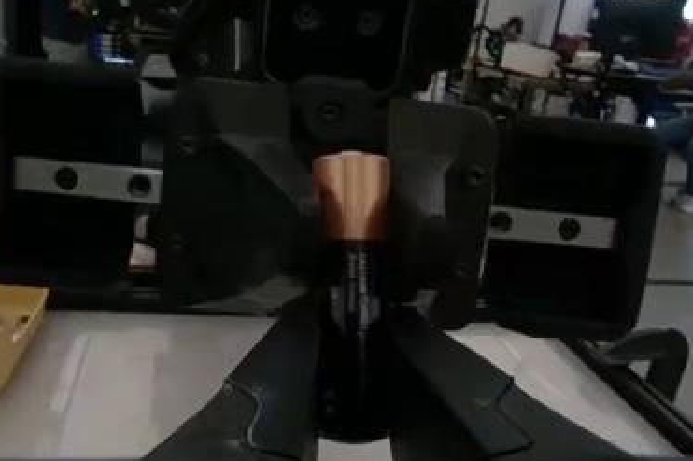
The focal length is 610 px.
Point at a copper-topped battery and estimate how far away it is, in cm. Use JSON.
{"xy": [350, 172], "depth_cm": 10.3}
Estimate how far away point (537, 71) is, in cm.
467.2
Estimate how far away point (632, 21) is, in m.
4.121
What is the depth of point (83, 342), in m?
0.512
